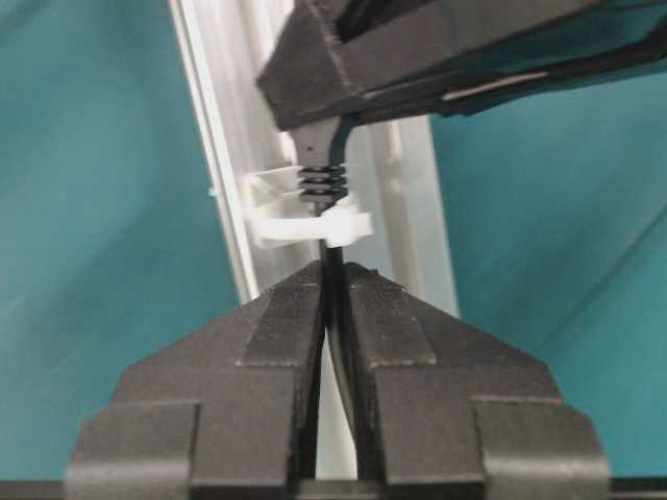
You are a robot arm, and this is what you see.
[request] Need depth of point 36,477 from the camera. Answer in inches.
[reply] 7.9
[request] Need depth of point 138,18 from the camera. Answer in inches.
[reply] 7.3
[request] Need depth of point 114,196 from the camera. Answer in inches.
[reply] 7.5
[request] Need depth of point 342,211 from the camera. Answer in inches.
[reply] 6.1
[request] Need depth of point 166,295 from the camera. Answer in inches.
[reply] 8.0
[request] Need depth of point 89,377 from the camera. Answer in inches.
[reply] 7.9
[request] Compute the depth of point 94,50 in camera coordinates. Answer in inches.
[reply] 7.2
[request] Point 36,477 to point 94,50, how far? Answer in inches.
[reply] 4.9
